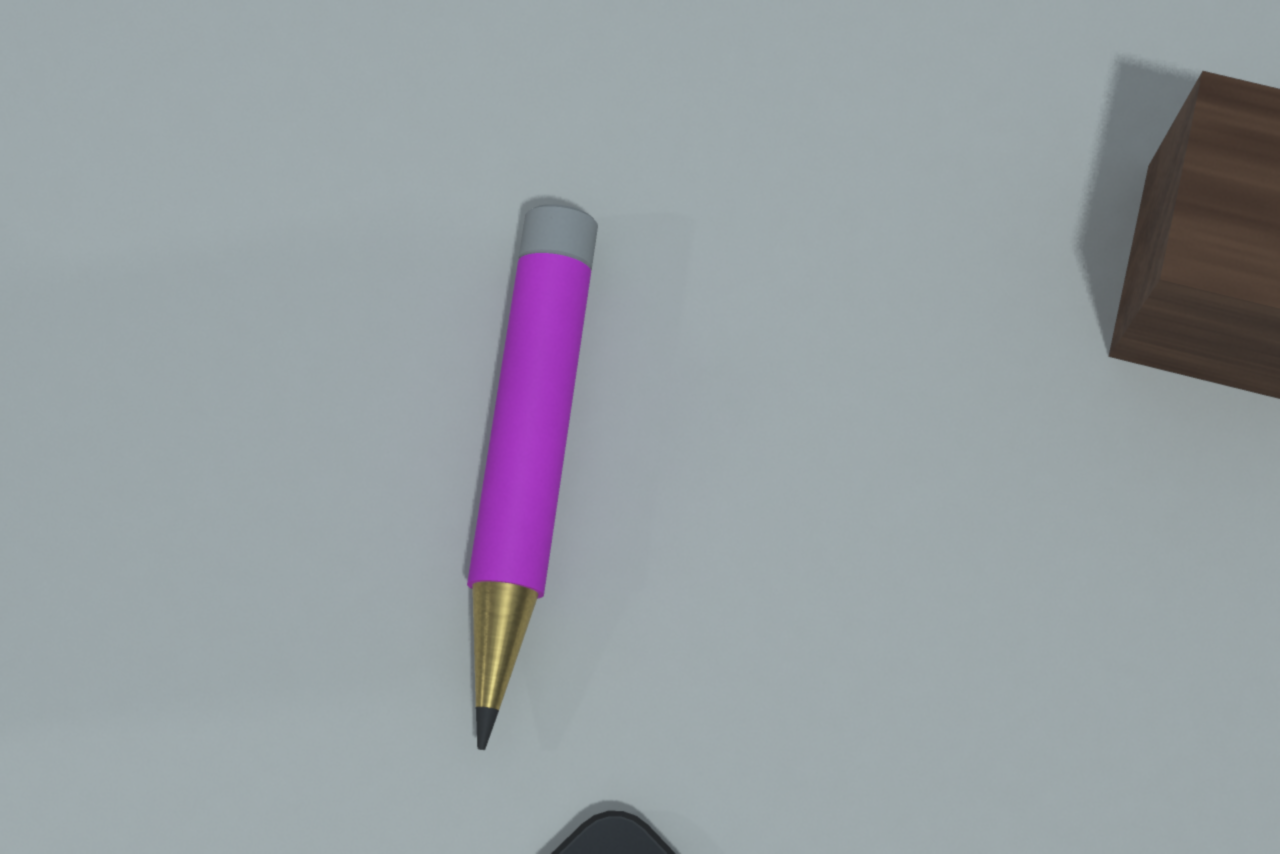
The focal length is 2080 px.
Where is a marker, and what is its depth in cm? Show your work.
Pixel: (527, 444)
Edge pixels: (480, 749), (565, 206)
Size in pixels = √((565 - 480)² + (749 - 206)²) = 550 px
Real size ≈ 13.5 cm
Depth = focal length × real size / size in pixels = 2080 × 13.5 / 550 = 51.1 cm
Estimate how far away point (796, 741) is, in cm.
49.7
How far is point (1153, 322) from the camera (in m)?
0.498
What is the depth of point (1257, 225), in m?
0.478
